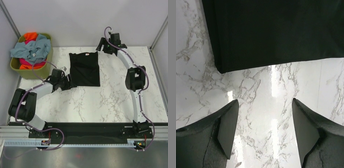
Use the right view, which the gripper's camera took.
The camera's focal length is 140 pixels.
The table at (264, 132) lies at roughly 8.5 in from the camera.
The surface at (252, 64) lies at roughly 6.2 in from the camera.
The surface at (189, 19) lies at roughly 5.1 in from the camera.
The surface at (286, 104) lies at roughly 8.8 in from the camera.
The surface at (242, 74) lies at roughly 6.7 in from the camera.
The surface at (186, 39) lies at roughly 5.2 in from the camera.
